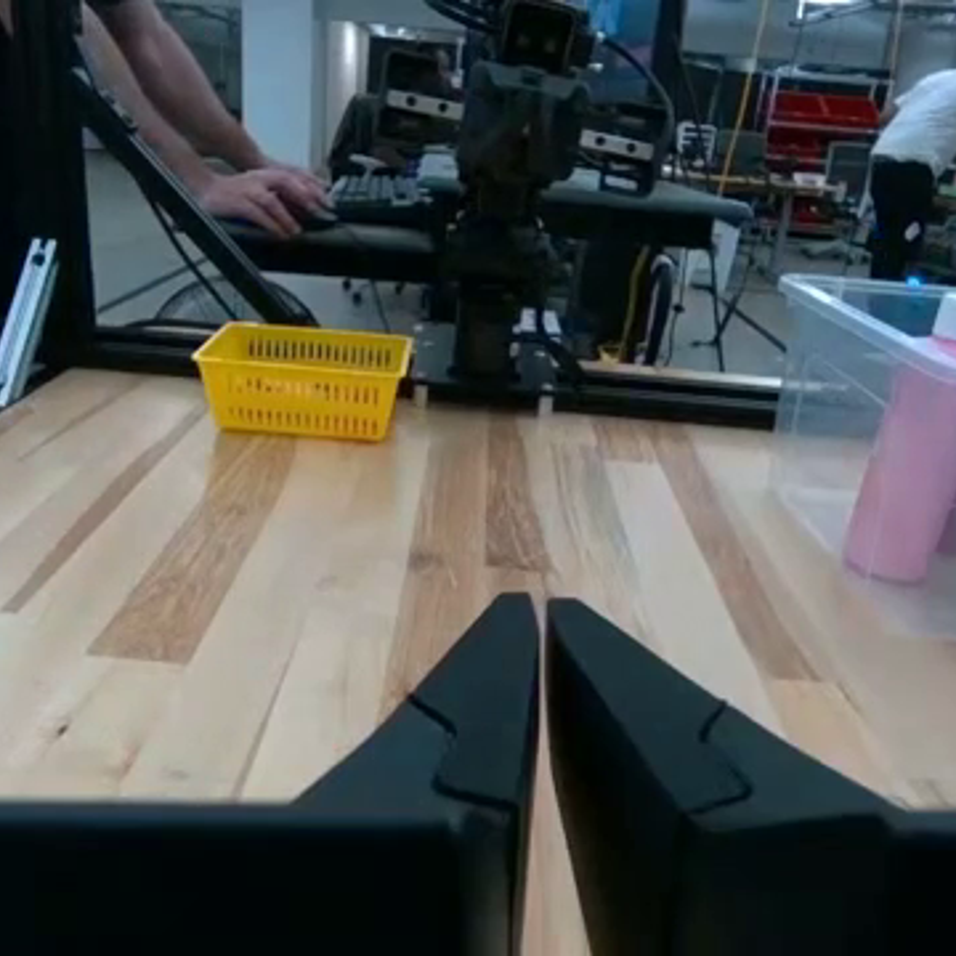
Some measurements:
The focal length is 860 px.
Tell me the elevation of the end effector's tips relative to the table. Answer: The tips are 18 cm up.
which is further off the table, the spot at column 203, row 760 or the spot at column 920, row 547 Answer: It's the spot at column 920, row 547.
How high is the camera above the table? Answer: It's 24 cm up.
